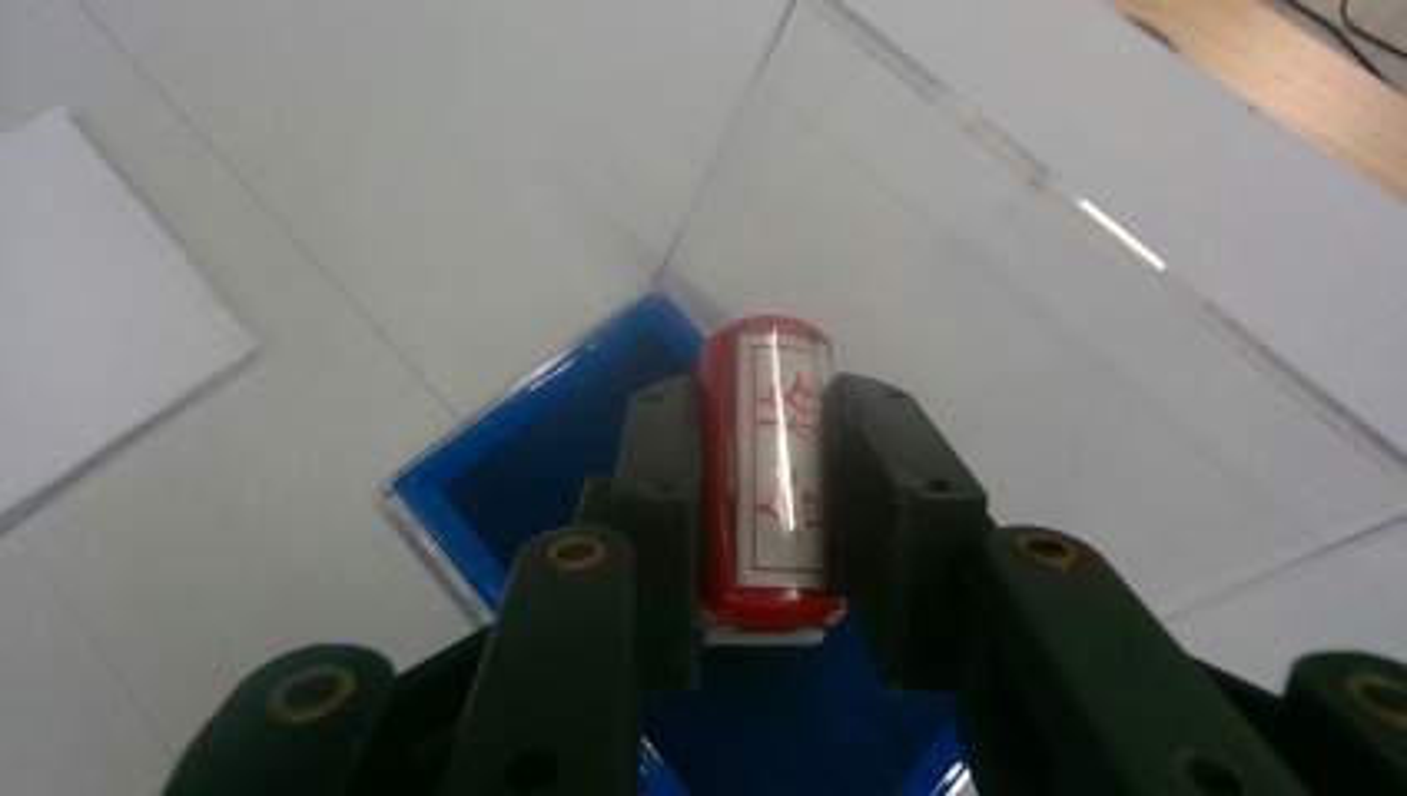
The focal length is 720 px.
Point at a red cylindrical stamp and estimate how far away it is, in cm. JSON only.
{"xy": [764, 363], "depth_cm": 9.6}
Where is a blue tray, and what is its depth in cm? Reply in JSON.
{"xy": [794, 724], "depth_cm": 15.7}
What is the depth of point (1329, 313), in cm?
24.1
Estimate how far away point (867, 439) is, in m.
0.08
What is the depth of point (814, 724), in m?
0.16
